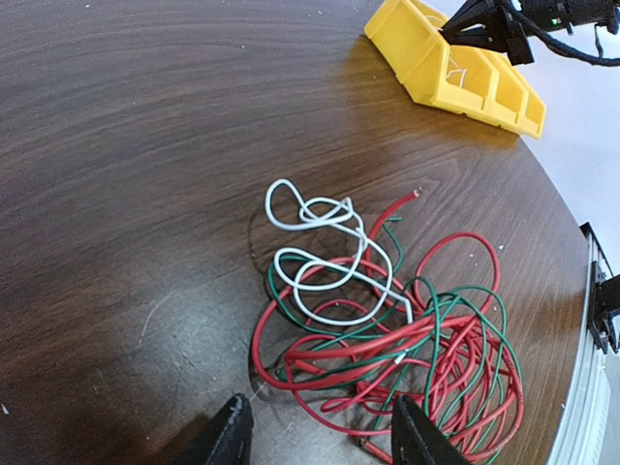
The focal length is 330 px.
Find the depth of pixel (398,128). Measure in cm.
29.1 cm
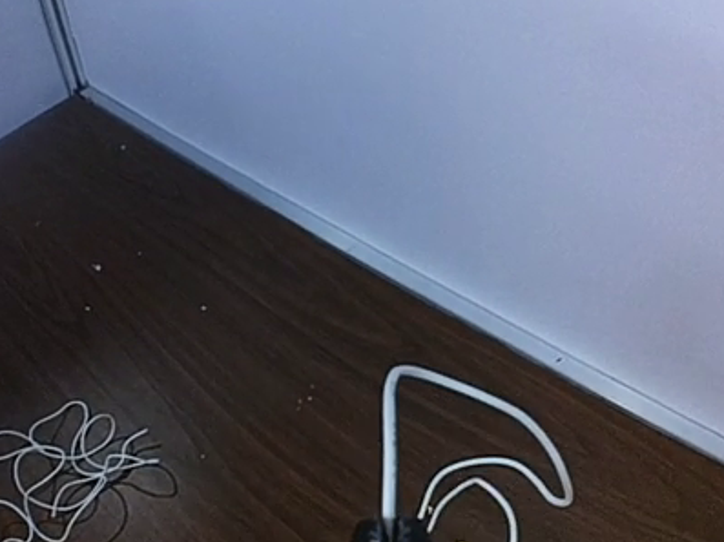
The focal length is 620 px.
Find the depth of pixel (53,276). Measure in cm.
60.8 cm
